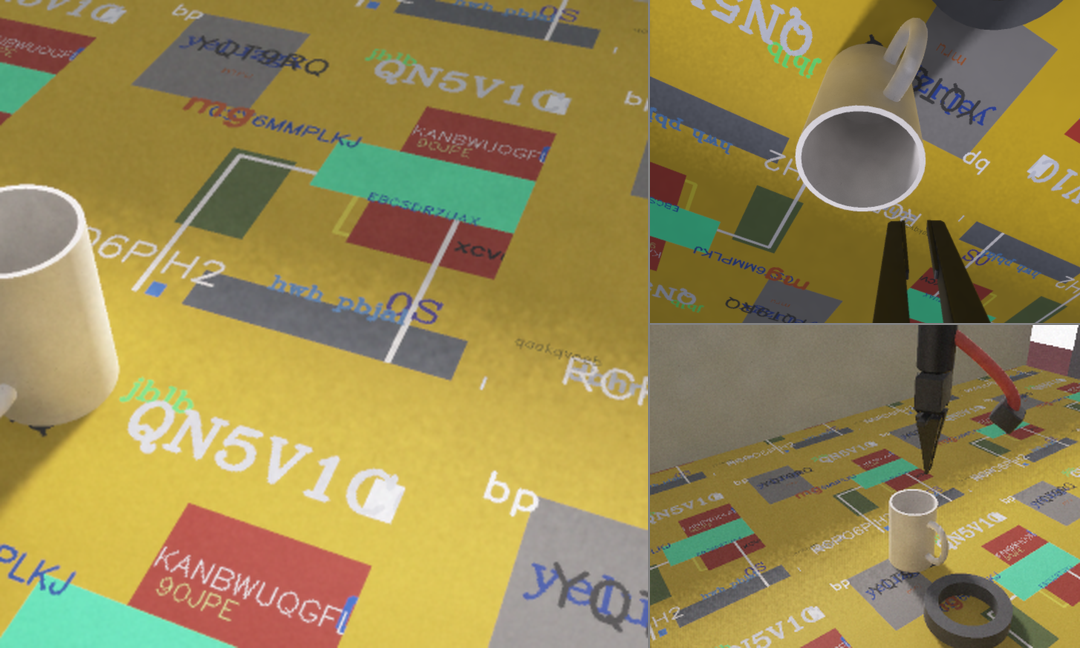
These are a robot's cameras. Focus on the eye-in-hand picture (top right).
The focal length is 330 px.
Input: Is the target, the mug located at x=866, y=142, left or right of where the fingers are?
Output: left
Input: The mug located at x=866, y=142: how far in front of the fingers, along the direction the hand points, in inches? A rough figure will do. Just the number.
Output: 5
